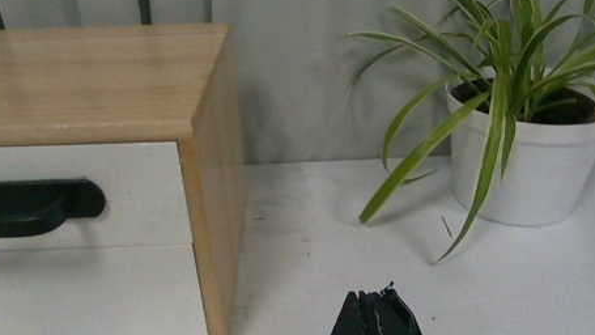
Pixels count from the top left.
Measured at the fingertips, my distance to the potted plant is 43.1 centimeters.
